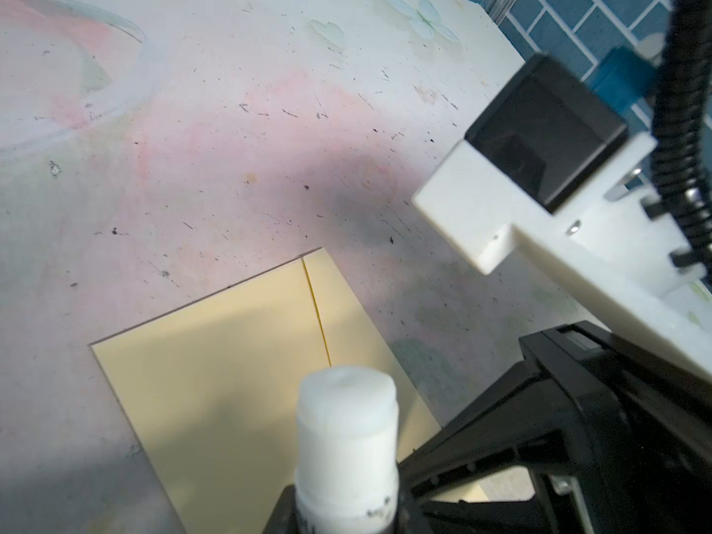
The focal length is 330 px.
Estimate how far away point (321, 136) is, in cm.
22.6
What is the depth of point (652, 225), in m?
0.09
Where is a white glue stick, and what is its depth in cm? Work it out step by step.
Pixel: (356, 510)
Endpoints: (296, 470), (397, 470)
Apparent size = 397 - 296 = 101 px
True size: about 2.2 cm
Distance from the camera = focal length * true size / apparent size = 330 * 2.2 / 101 = 7.2 cm
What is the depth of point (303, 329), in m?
0.16
